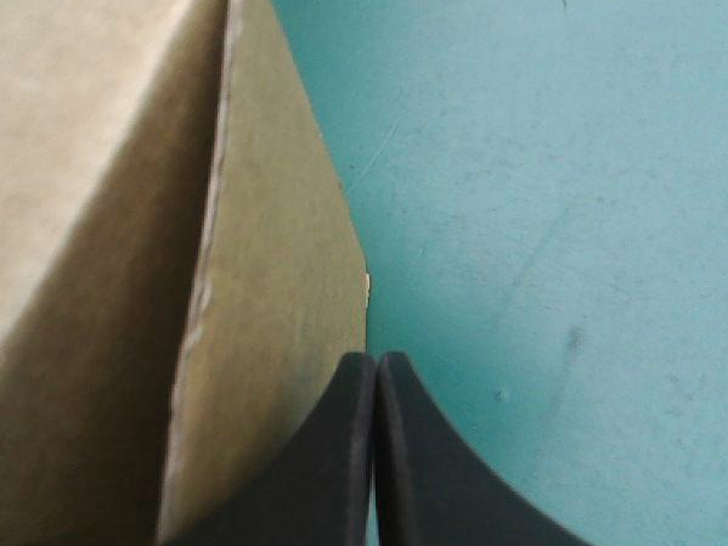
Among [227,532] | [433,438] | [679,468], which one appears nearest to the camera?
[227,532]

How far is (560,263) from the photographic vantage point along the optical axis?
254 millimetres

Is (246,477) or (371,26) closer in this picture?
(246,477)

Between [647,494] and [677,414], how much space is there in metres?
0.034

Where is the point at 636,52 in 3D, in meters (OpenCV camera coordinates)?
(0.117, -0.095, 0.255)

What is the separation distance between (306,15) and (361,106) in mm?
53

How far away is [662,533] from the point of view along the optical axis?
0.240 m

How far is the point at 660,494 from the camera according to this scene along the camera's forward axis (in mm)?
241

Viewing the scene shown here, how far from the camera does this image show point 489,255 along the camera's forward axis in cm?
25.9

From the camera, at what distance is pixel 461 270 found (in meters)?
0.261

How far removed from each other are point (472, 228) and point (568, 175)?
4.6cm

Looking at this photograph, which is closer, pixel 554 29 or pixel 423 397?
pixel 423 397

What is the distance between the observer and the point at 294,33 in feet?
0.920

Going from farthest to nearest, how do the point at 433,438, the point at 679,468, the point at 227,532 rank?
the point at 679,468
the point at 433,438
the point at 227,532

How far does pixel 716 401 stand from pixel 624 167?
0.329 feet

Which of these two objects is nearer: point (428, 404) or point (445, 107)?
point (428, 404)

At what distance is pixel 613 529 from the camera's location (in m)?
0.243

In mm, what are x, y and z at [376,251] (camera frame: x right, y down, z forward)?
(5, -10, 267)

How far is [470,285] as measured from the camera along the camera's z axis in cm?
25.9

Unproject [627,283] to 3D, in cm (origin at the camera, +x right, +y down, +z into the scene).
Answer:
(10.9, 0.4, 24.9)

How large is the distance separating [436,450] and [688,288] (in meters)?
0.202

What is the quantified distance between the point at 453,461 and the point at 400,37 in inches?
9.18

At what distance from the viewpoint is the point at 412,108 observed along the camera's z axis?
0.884 feet
